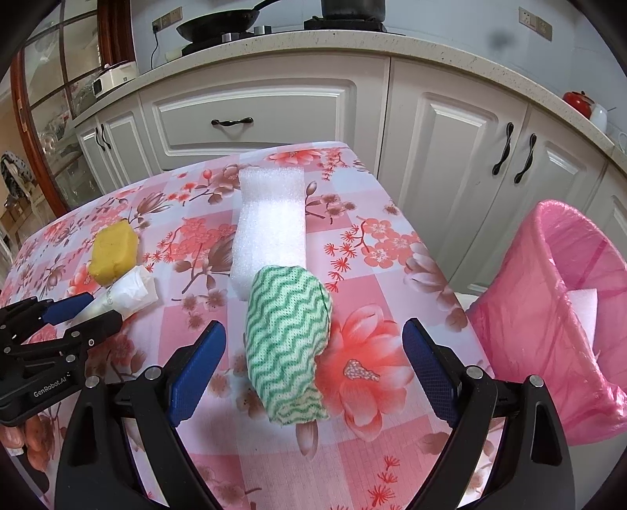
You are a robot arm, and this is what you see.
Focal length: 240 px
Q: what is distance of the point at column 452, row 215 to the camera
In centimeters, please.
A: The depth is 52 centimeters.
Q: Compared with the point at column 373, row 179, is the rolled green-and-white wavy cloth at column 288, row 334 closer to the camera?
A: yes
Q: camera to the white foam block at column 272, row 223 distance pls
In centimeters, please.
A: Approximately 17 centimeters.
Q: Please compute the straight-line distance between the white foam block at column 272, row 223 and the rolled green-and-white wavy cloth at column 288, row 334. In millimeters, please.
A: About 90 millimeters, straight-line.
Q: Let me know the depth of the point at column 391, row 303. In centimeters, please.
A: Estimated at 17 centimeters.
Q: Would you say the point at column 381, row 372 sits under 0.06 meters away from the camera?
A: no
